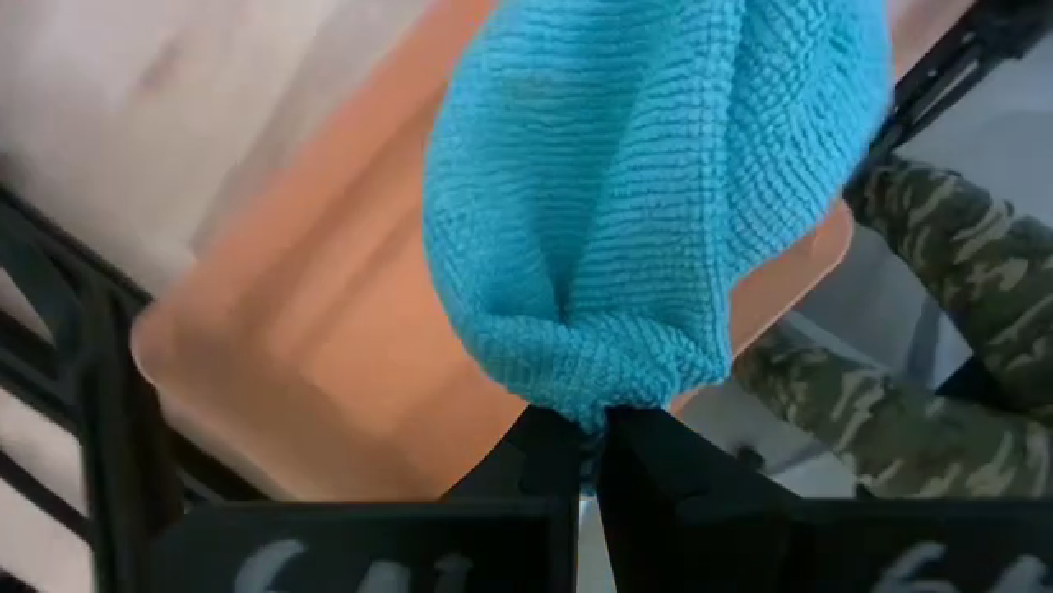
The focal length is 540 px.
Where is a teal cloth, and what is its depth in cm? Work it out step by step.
Location: (655, 126)
Endpoints: (425, 215), (823, 215)
Size in pixels = 823 - 425 = 398 px
Real size: about 6.8 cm
Depth = focal length * real size / size in pixels = 540 * 6.8 / 398 = 9.2 cm
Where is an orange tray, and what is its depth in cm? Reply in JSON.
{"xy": [316, 376], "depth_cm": 28.9}
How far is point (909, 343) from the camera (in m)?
1.14
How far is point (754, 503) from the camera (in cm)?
5.6
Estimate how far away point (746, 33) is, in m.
0.08
